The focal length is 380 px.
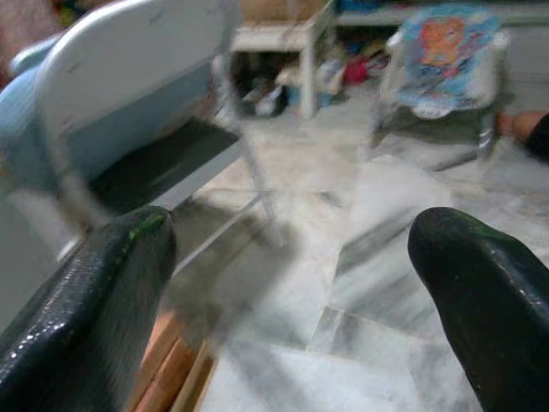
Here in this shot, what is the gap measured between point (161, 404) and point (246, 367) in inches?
7.82

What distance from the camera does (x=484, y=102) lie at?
4.081 ft

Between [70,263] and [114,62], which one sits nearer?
[70,263]

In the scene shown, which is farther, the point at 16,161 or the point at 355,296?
the point at 355,296

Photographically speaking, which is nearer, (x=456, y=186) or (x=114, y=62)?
(x=114, y=62)

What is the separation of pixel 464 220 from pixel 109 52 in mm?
595

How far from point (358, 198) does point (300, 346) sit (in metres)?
0.550

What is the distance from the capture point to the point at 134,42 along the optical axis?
0.588 m

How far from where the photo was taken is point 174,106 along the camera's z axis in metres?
0.835

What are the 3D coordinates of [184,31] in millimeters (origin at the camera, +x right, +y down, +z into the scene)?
(-155, -302, 665)

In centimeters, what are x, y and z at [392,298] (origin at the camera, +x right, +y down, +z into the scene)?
(29.4, 23.1, 96.1)

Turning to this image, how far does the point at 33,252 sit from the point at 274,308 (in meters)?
0.588

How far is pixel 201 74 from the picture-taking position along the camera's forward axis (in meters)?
0.821

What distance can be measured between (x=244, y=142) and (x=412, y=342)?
1.964 feet

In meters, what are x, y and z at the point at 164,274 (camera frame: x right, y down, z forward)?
(-0.027, 0.017, 0.094)

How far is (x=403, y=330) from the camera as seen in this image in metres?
0.897

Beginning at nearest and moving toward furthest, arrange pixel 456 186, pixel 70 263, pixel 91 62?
pixel 70 263, pixel 91 62, pixel 456 186

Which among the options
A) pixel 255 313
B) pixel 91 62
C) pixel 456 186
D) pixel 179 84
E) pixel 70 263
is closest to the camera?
pixel 70 263

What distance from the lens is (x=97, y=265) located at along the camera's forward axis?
0.065 meters

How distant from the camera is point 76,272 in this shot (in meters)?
0.064

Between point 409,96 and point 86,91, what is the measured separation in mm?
1086

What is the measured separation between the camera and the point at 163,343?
74.5cm

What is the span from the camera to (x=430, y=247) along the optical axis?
0.308 feet
